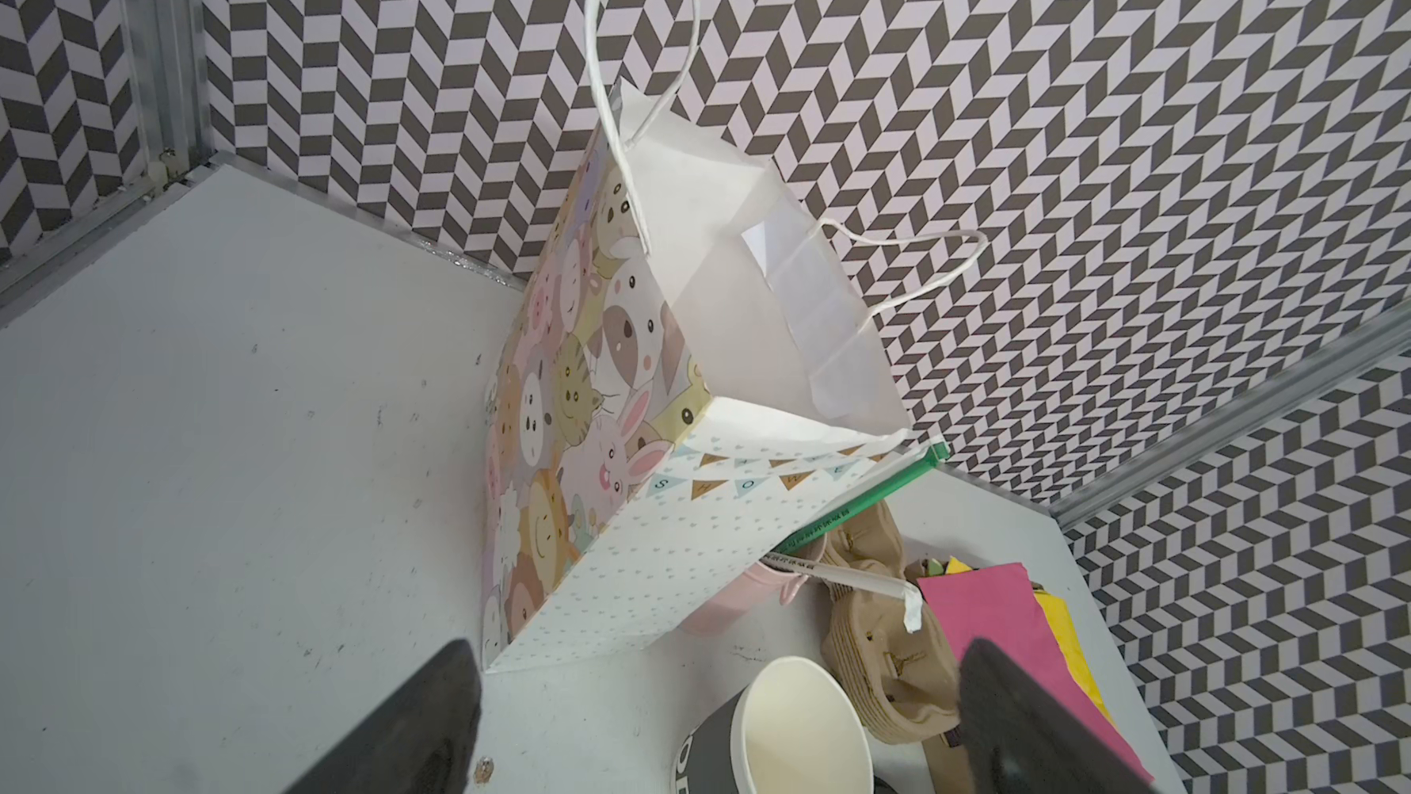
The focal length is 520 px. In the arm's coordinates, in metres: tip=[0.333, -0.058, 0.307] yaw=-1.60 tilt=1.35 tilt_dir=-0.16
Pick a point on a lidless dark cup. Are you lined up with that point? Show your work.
Lidless dark cup: pixel (787, 733)
Going straight down, the gripper lands: below the picture
Offset right in the picture ≈ 0.188 m
Offset up in the picture ≈ 0.072 m
Picture right, in the arm's axes = (cos(yaw), sin(yaw)) = (cos(-1.60), sin(-1.60)) = (-0.029, -1.000)
Picture up, in the arm's axes = (-sin(yaw), cos(yaw)) = (1.000, -0.029)
Move = offset right * picture right + offset up * picture up = 0.188 * (-0.029, -1.000) + 0.072 * (1.000, -0.029) = (0.067, -0.190) m
New position = tip + move = (0.333, -0.058) + (0.067, -0.190) = (0.400, -0.248) m
Distance to move = sqrt(0.067^2 + (-0.190)^2) = 0.201 m
Lined up (within 0.02 m)? 0.201 >= 0.02, so no
